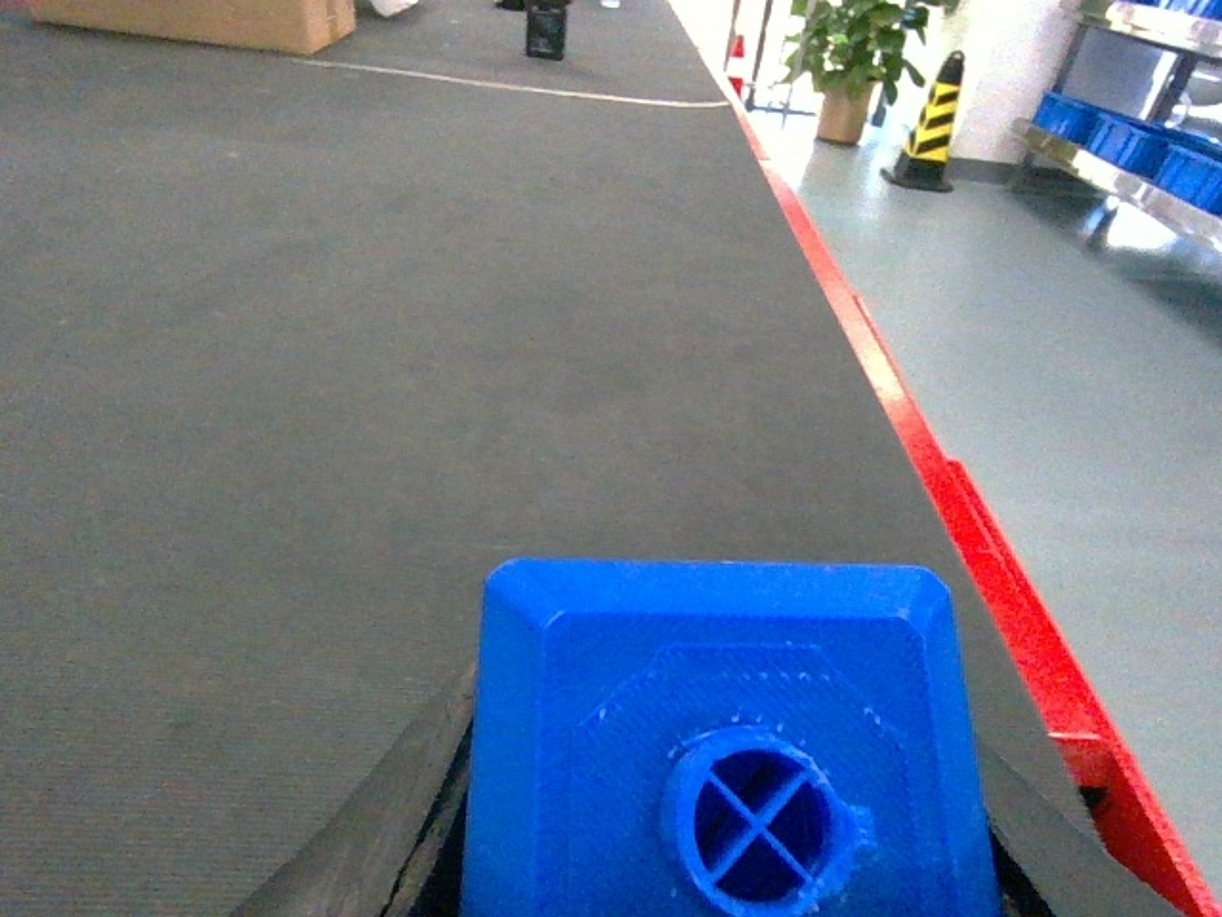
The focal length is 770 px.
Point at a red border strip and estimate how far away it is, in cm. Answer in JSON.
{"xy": [1135, 826], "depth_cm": 34.6}
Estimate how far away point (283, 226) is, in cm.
74.1
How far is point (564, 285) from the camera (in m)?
0.71
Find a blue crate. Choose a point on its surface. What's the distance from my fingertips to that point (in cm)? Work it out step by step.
Where the fingertips would meet: pixel (694, 650), depth ≈ 10.0 cm
Blue crate: pixel (715, 740), depth ≈ 6.6 cm
Ahead = object depth - fingertip depth = 6.6 - 10.0 = -3.4 cm
Right of the fingertips ≈ -0.1 cm
Down from the fingertips ≈ 0.0 cm
Distance = √(ahead² + right² + down²) = √((-3.4)² + (-0.1)² + 0.0²) = 3.4 cm
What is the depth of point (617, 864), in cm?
6.3
